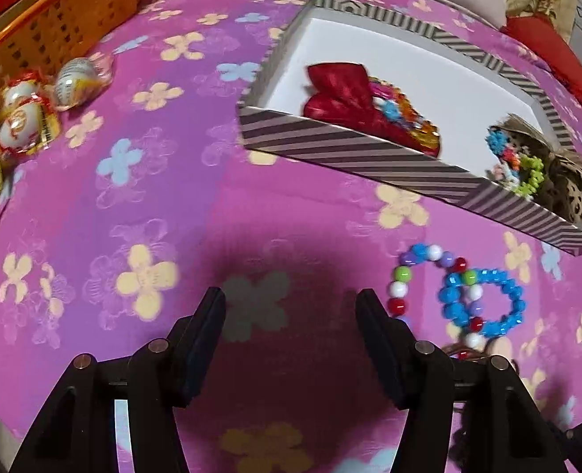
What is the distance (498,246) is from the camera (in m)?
0.156

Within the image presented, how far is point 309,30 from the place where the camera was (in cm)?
23.3

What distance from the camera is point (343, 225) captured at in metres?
0.153

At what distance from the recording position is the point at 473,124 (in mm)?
198

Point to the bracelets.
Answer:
[483, 303]

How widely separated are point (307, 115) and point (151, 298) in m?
0.141

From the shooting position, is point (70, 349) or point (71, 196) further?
point (71, 196)

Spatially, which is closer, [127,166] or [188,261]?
[188,261]

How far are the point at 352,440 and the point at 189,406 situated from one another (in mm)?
84

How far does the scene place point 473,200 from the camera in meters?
0.149

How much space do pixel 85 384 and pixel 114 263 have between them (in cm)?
9.7

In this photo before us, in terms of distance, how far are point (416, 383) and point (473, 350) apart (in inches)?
3.83

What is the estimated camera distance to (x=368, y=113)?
15.8 cm

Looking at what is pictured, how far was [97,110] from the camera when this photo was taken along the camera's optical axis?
0.181 meters

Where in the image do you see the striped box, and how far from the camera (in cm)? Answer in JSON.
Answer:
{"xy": [360, 152], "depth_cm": 14.4}

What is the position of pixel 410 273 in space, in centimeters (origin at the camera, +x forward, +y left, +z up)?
(14.2, -6.7, -2.1)

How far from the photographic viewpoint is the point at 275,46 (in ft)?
0.531

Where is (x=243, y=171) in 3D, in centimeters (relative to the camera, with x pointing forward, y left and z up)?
(16.3, 2.9, 4.0)

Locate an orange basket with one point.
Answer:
[50, 24]

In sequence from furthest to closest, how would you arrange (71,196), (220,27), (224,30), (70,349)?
(220,27) → (224,30) → (71,196) → (70,349)
